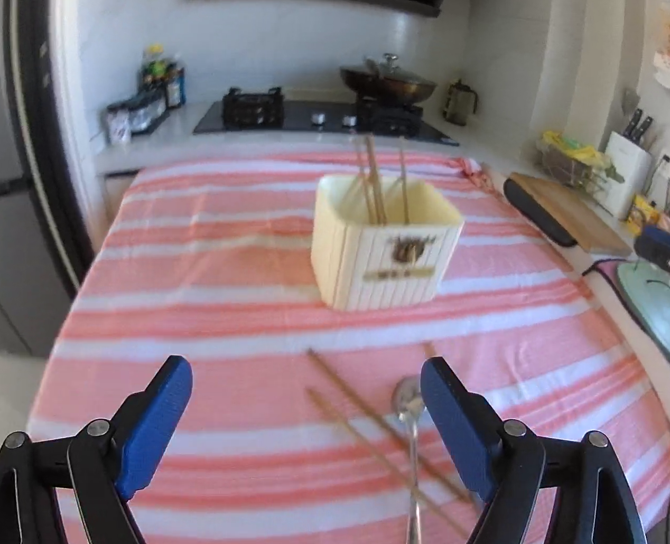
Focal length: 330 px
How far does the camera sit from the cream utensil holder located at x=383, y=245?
approx. 348 millimetres
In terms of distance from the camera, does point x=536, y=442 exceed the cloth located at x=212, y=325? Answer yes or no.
no
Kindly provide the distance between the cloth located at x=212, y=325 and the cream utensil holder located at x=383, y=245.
approx. 215 millimetres
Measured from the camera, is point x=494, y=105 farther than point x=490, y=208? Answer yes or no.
yes
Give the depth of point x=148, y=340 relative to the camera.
approx. 326 millimetres
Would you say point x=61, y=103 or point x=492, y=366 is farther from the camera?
point x=61, y=103
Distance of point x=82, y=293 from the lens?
approx. 363 millimetres
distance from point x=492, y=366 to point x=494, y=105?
approx. 1066 millimetres
